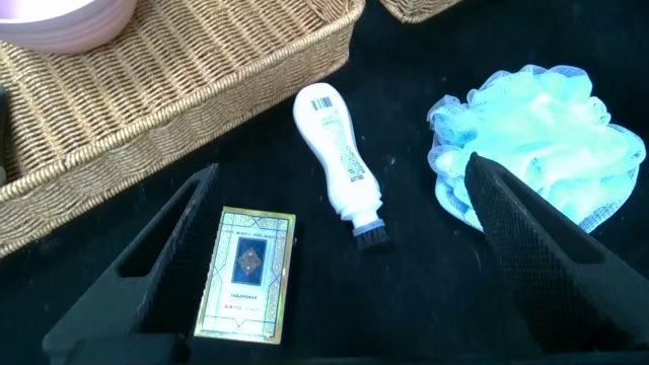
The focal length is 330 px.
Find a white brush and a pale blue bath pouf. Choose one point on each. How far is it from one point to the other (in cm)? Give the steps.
White brush: at (340, 162), depth ≈ 26.8 cm
Pale blue bath pouf: at (537, 142), depth ≈ 21.9 cm
Offset across the image ≈ 13.1 cm
Depth offset = 26.8 − 21.9 = 4.9 cm
Straight-line distance = √(offset across the image² + depth offset²) = √(13.1² + 4.9²) = 14.0 cm
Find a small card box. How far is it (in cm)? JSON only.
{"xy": [248, 272], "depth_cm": 24.6}
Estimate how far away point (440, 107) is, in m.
0.264
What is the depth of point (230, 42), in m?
0.330
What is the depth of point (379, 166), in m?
0.308
